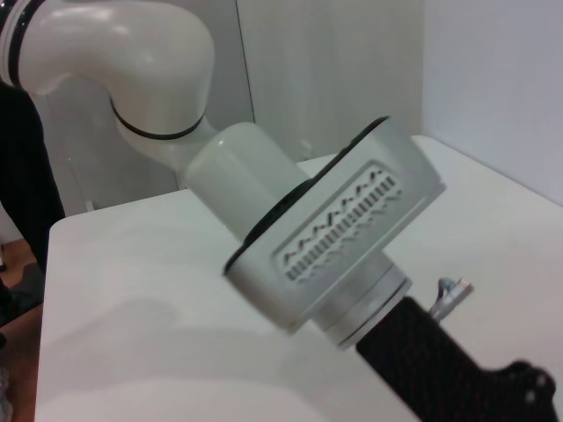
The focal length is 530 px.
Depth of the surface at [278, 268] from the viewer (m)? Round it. 0.27m
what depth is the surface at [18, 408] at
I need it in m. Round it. 1.45m
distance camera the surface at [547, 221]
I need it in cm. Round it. 63cm
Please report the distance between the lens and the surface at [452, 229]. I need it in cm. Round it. 63cm
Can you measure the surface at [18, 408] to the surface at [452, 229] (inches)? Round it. 53in
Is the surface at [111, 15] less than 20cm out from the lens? nope
